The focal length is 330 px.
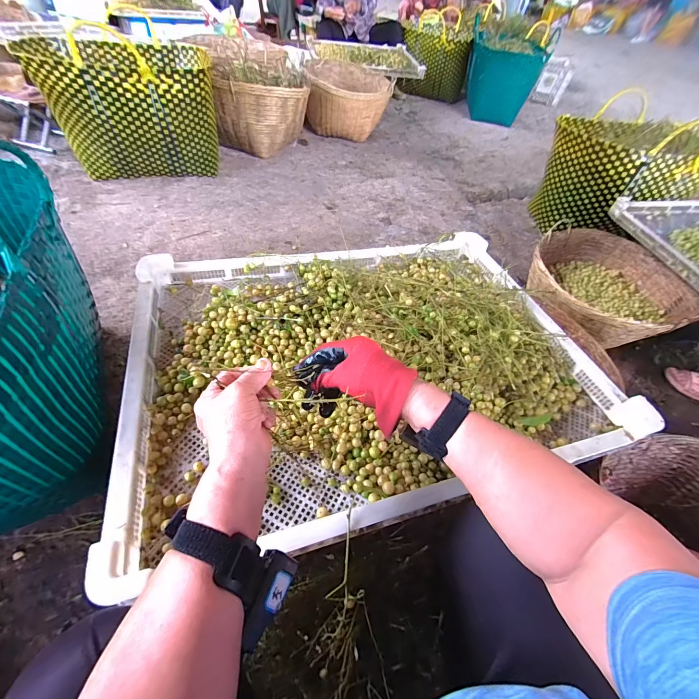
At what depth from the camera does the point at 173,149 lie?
60.87 inches

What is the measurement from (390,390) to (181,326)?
460mm

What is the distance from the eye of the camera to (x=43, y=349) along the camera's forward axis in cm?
52.1

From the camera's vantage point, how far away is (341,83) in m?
2.333

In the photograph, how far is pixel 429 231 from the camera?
1677mm

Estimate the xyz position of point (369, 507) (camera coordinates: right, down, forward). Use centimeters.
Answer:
(2.6, 20.5, 43.3)

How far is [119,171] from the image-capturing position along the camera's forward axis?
1.602m

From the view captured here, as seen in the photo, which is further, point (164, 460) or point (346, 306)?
point (346, 306)

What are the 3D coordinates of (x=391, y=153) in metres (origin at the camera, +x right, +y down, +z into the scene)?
(0.274, -1.289, 2.199)

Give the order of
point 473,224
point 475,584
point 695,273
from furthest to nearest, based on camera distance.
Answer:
point 473,224 > point 695,273 > point 475,584

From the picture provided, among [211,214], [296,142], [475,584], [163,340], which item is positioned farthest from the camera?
[296,142]

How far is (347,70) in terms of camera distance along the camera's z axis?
2295 millimetres

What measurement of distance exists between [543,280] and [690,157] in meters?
0.907

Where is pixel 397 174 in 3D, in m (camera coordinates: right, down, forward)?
(0.289, -1.054, 2.017)

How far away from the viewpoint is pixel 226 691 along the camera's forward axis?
22.7 centimetres

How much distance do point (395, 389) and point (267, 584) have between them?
0.680ft

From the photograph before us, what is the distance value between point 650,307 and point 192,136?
2.039 m

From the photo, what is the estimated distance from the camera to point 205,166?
1708 millimetres

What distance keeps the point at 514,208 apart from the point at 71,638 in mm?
2331

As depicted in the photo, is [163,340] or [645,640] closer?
[645,640]

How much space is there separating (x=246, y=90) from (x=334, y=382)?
1.876 m

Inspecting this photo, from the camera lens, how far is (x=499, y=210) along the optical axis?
192.5 cm

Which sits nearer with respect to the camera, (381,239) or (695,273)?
(695,273)
